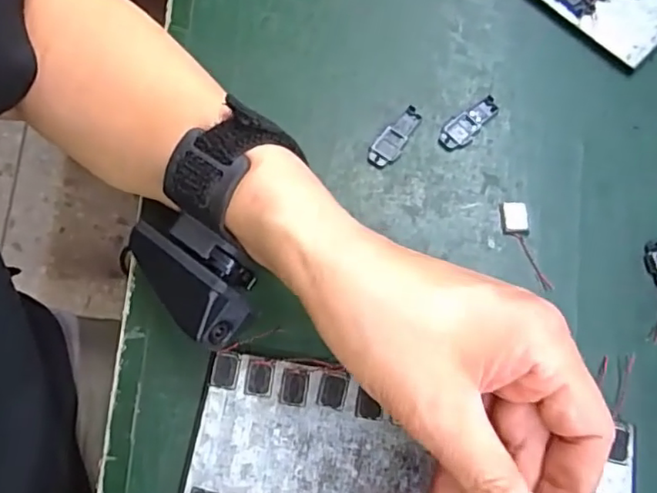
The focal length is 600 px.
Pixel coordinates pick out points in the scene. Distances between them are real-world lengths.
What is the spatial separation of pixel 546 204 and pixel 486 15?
0.122 meters

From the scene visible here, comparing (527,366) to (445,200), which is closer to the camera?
(527,366)

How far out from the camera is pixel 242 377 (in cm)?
29.0

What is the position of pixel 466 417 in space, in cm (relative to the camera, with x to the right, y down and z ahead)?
(4.7, 5.8, 20.3)

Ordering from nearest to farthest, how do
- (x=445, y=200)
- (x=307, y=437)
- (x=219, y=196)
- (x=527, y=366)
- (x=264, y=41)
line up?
(x=527, y=366)
(x=219, y=196)
(x=307, y=437)
(x=445, y=200)
(x=264, y=41)

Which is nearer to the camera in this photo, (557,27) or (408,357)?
(408,357)

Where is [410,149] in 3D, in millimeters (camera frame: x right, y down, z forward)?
(45, -53, 332)

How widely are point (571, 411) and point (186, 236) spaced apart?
0.169 meters

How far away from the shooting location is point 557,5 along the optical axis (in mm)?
353

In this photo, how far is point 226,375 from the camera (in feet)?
0.947

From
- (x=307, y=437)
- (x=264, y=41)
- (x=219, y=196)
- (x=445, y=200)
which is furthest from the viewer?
(x=264, y=41)

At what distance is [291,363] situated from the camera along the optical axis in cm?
29.1

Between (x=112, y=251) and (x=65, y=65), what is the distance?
839 mm

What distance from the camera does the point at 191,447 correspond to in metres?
0.283

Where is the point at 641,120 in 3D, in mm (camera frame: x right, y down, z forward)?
(177, -71, 337)

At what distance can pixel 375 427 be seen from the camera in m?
0.282

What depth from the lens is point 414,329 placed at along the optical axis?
0.664 ft

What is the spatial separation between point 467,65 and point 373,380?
0.217 metres

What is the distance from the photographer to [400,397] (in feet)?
0.662

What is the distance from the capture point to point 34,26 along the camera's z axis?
0.282 meters

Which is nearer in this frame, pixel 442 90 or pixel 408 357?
pixel 408 357

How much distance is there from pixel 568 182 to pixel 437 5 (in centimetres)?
13.1

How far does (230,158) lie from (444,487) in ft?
0.505
